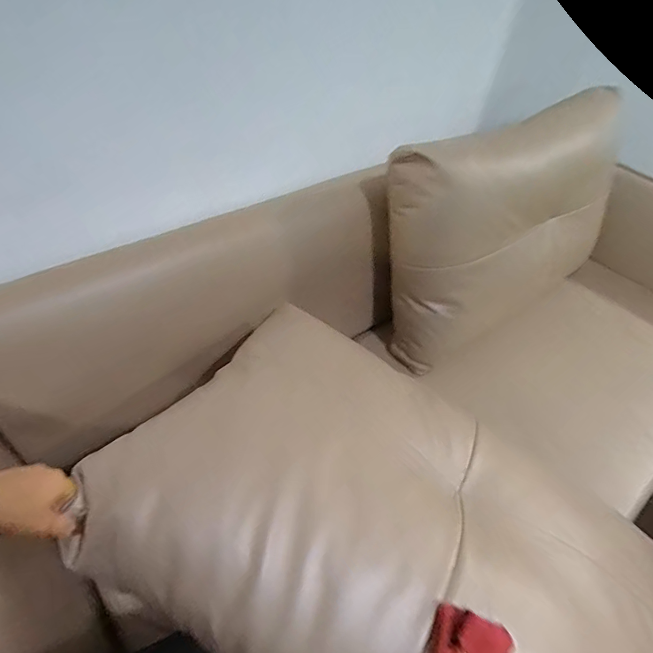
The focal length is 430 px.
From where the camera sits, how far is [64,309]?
703 millimetres

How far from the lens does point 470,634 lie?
40.1 centimetres

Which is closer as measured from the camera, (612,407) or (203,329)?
(203,329)

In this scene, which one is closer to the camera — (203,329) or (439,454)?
(439,454)

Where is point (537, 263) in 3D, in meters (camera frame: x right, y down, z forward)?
(0.501, -0.151, 1.019)

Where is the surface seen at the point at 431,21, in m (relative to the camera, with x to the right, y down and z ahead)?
(0.256, -0.743, 1.044)

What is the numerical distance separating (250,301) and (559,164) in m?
0.781

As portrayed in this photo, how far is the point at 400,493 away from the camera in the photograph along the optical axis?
526 mm

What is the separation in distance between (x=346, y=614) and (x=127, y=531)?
0.779 feet

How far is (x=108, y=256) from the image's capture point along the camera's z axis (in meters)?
0.722

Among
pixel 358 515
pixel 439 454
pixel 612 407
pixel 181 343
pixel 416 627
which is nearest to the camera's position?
pixel 416 627

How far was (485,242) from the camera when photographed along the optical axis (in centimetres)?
93.1

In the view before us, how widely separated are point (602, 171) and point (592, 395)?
0.569 meters

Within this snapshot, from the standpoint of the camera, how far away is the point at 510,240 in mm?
963

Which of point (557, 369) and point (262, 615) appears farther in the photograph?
point (557, 369)

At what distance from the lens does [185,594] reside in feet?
1.407

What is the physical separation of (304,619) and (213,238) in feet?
1.948

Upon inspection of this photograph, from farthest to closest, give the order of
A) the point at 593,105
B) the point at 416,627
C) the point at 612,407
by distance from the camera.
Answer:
the point at 593,105 > the point at 612,407 > the point at 416,627

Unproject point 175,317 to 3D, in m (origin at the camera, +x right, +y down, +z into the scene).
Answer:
(-0.275, -0.016, 0.782)

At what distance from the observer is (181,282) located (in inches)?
30.19

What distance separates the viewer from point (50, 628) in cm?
52.1

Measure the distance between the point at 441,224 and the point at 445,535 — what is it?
2.010ft

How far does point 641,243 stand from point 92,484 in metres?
1.484
